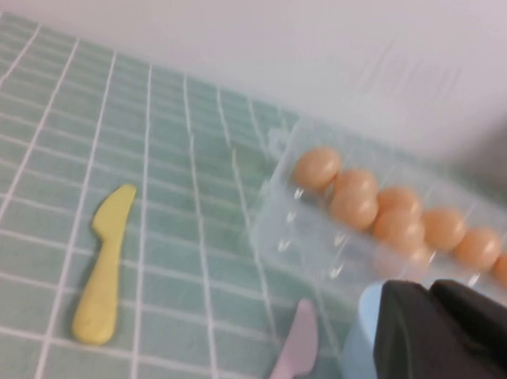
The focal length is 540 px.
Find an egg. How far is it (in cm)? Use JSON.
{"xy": [478, 249], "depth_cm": 54.8}
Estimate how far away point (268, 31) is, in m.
0.741
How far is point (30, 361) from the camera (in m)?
0.273
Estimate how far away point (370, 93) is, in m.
0.809
